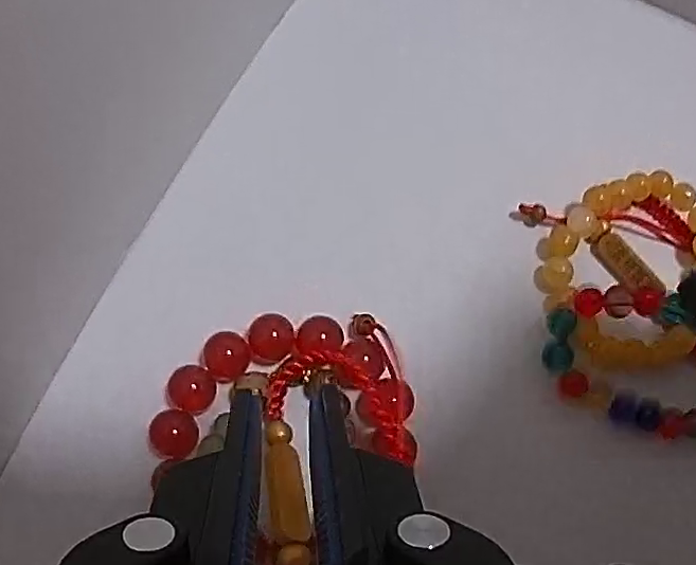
- Which is closer to where the photo was taken from, point (199, 442) or the white cardboard box at pixel (33, 156)?
- The white cardboard box at pixel (33, 156)
- What is the distance between the camera and point (650, 197)?
- 21.1 centimeters
- Compute the norm of the vector from the white cardboard box at pixel (33, 156) to point (16, 192).
- 0.9 centimeters
- How long would a straight line from point (36, 538) to point (387, 427) be?
- 10.8 centimeters
- How far is point (447, 111) beyond point (387, 427) as seen from the camera?
- 5.4 centimeters
